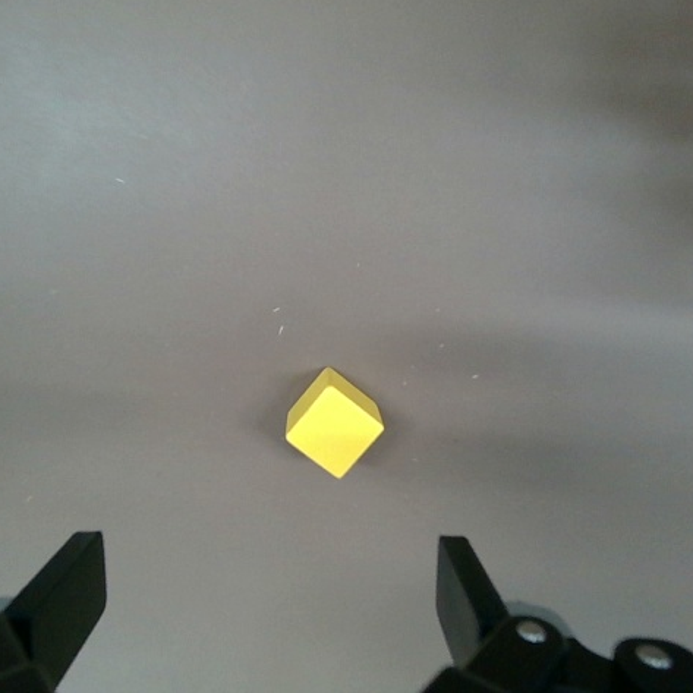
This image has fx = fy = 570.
Operator: How far left or right should I steer the arm to line up with the yellow block @ [334, 422] (inches)? Round it. Spell it out.
Robot: one inch to the right
Operator: Tell me the along-axis distance from the gripper's tips to the yellow block @ [334, 422]. (in inches) Round it. Spell it out.
Robot: nine inches
